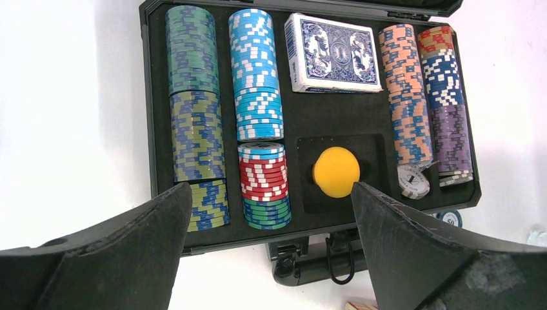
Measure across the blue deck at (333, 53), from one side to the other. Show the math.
Physical size ≈ 6.9 cm
Edge pixels: (333, 20), (333, 92)
Size in the image = 92 - 20 = 72 px
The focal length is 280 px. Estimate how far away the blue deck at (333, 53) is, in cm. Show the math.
Distance from the camera = focal length * physical size / size in the image = 280 * 6.9 / 72 = 26.8 cm
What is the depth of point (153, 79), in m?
0.214
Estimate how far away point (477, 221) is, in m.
0.364
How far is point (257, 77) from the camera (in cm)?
22.2
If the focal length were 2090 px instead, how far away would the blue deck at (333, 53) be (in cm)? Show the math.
Distance from the camera = focal length * physical size / size in the image = 2090 * 6.9 / 72 = 200.3 cm
